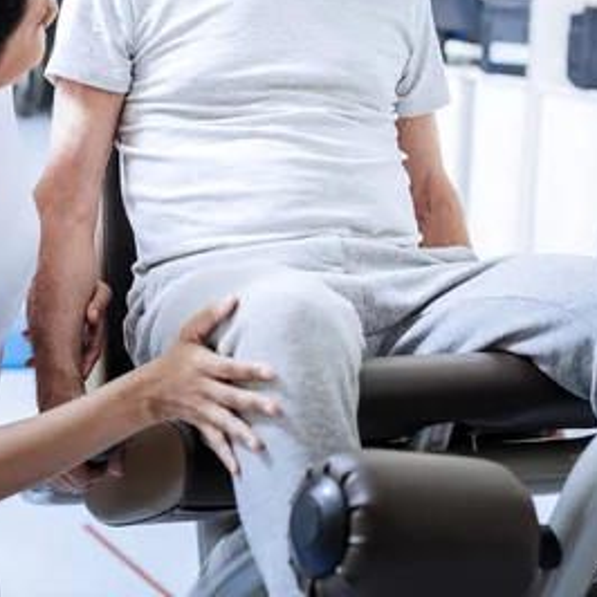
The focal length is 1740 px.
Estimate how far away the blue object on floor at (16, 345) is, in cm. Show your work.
Edges: (19, 316), (17, 369)
Actual span ≈ 11.8 cm
Apparent span = √((19 − 17)² + (369 − 316)²) = 53 px
Depth = focal length × actual span / apparent span = 1740 × 11.8 / 53 = 387.4 cm
